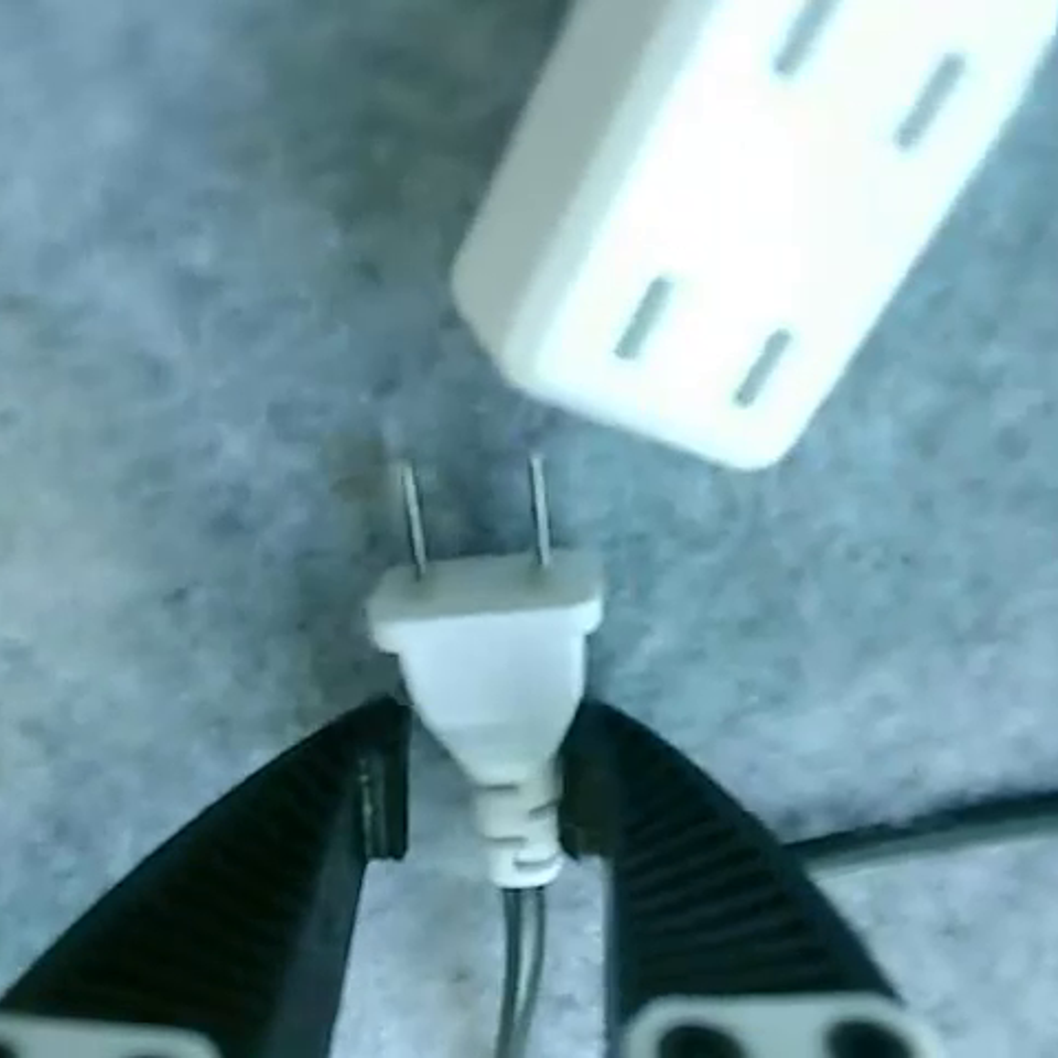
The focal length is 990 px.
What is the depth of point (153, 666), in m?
0.116
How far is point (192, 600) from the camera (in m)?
0.112
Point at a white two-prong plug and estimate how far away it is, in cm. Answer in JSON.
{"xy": [488, 629], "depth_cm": 10.4}
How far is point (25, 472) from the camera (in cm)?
10.5
